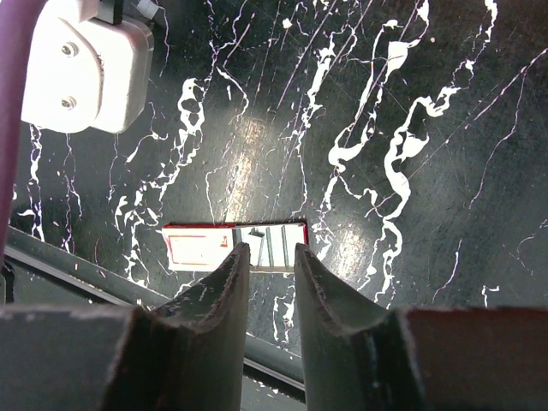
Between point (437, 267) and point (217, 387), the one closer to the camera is point (217, 387).
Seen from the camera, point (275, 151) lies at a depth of 0.26 m.
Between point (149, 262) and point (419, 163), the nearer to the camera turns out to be point (419, 163).
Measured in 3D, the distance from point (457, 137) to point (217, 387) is 0.22 m.
